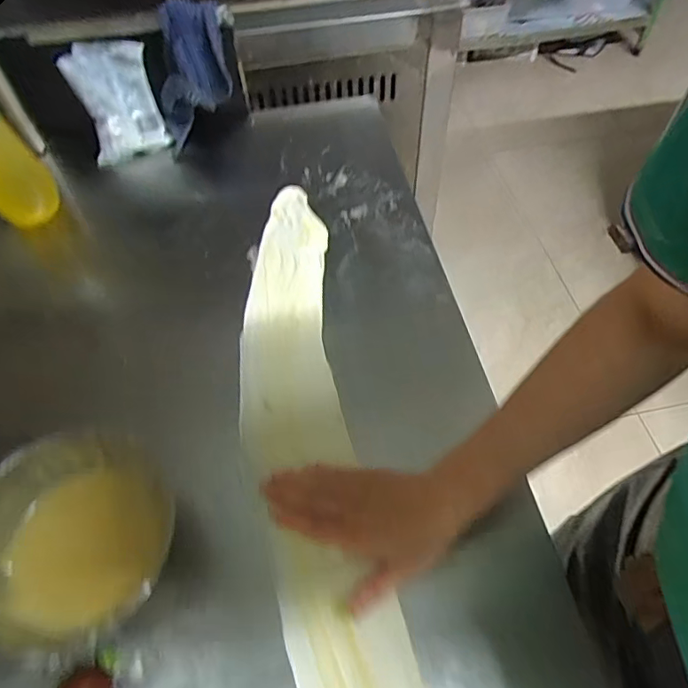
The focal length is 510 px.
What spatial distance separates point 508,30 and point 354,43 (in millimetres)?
1692

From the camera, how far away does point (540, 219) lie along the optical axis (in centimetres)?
175.2

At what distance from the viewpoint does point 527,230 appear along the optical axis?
5.592 ft

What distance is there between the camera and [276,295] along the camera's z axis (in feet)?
1.891

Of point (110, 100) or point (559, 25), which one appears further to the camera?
point (559, 25)

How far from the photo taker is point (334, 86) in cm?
91.9

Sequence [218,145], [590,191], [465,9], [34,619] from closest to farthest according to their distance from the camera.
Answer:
[34,619]
[218,145]
[590,191]
[465,9]

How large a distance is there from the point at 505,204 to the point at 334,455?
5.061 feet

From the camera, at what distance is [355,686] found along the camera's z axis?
0.397 m

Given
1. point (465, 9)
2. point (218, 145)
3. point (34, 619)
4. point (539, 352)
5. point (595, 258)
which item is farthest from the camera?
point (465, 9)

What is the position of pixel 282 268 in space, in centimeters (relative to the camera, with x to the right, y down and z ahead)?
(-7.3, -9.0, 60.9)

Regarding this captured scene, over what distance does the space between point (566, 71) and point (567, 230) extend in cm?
104.7

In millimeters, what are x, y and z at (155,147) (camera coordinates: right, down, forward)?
(-279, -291, 759)

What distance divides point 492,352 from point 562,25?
168.5 cm

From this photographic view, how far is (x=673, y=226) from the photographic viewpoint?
0.971 feet

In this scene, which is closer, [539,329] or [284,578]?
[284,578]

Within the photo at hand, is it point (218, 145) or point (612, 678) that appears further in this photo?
point (218, 145)

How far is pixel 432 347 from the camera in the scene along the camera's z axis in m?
0.667

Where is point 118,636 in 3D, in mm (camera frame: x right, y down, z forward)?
(-173, 224, 392)

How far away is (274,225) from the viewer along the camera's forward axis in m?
0.658

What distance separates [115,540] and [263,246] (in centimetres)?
35.5

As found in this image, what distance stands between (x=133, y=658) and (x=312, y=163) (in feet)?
2.028

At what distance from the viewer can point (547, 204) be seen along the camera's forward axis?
1816mm
